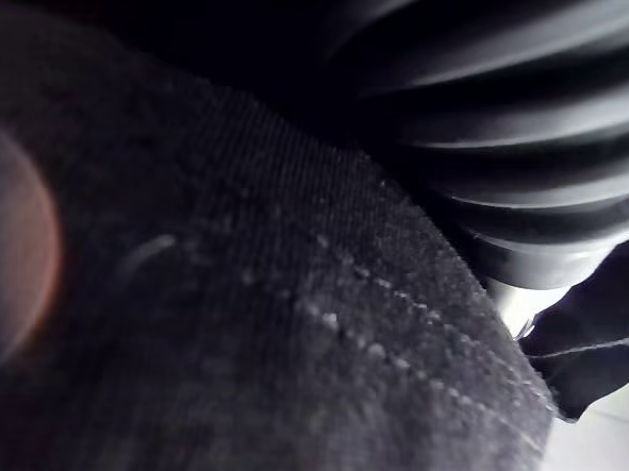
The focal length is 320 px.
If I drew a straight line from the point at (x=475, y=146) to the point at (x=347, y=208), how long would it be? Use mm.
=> They're about 31 millimetres apart.
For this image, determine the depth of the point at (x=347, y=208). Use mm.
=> Estimated at 61 millimetres.
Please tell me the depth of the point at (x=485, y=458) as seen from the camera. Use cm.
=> About 6.1 centimetres from the camera.
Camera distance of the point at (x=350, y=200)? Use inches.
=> 2.4 inches from the camera.
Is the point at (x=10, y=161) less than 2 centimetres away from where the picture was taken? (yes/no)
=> No
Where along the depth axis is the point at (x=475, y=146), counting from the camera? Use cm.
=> Looks like 6.7 centimetres.
